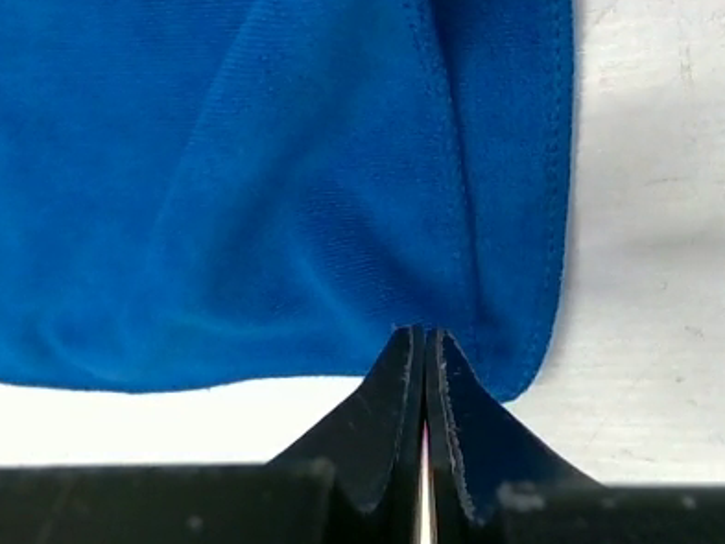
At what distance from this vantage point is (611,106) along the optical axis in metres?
0.151

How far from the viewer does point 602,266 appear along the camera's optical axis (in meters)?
0.168

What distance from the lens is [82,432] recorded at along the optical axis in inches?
11.05

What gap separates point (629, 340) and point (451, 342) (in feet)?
0.210

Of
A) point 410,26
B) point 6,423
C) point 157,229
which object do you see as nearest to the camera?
point 410,26

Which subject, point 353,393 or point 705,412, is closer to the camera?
point 353,393

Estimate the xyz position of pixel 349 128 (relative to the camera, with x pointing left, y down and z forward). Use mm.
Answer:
(3, -33, 167)

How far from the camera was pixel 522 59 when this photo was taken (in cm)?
14.9

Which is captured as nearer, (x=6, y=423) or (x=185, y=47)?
(x=185, y=47)

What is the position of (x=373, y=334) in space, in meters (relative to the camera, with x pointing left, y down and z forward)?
(-0.003, 0.017, 0.194)

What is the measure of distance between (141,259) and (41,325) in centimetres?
6.0

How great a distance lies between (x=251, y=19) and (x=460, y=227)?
0.065 m

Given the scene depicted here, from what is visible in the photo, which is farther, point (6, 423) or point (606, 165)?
point (6, 423)

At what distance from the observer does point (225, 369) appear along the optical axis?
226 mm

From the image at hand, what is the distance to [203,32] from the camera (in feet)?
0.582

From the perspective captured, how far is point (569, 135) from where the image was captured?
154mm

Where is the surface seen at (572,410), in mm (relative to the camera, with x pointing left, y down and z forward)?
(-56, 37, 190)

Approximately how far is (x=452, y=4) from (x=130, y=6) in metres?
0.084

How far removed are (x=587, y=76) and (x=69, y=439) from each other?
0.768ft

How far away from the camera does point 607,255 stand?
16.6cm

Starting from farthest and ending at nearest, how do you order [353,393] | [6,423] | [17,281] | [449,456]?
[6,423]
[17,281]
[353,393]
[449,456]

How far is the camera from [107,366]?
24.6 cm

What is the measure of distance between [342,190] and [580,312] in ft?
0.216
